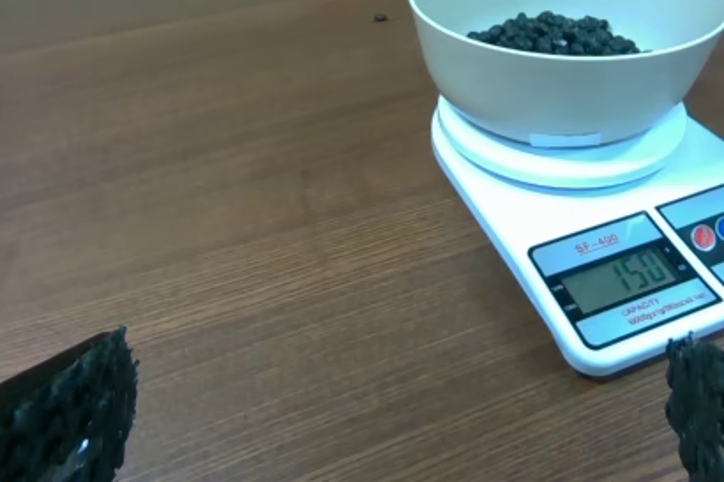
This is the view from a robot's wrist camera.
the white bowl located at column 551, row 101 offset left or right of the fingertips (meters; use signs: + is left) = -0.063
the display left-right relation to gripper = right
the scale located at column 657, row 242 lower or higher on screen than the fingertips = higher
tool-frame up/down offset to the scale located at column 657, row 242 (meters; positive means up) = -0.079
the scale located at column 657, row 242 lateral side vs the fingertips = right
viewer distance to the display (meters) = 0.258
